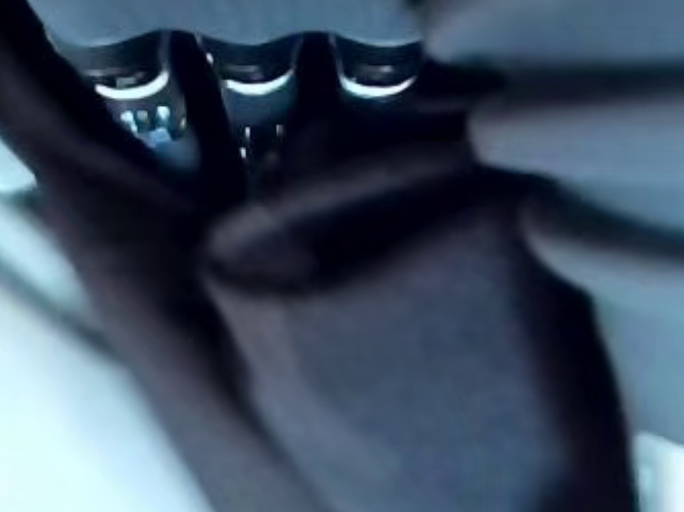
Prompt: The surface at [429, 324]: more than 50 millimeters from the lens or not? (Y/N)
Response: Y

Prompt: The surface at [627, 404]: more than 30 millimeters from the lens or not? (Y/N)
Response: Y

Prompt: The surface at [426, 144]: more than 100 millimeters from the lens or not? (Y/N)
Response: N

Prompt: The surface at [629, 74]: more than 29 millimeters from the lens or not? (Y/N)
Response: Y

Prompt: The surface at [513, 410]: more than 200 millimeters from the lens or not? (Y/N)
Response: N

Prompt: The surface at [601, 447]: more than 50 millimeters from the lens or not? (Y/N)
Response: Y

